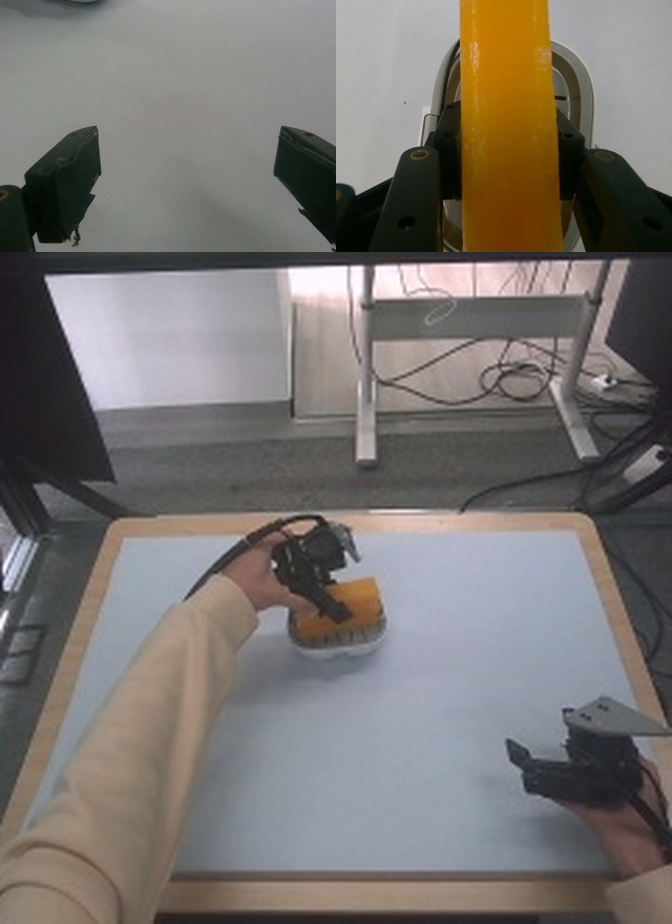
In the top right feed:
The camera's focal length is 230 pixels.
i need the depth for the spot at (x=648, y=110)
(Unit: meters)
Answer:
It's about 0.180 meters away.
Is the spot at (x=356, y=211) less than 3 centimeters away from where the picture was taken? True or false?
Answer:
false
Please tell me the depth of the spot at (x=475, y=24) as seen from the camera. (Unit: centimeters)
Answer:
Around 7.9 centimeters.
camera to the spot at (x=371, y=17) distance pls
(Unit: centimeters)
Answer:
That's 17.3 centimeters.
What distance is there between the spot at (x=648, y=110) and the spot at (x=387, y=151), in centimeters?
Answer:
approx 19.7 centimeters
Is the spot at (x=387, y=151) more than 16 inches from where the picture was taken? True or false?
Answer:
false
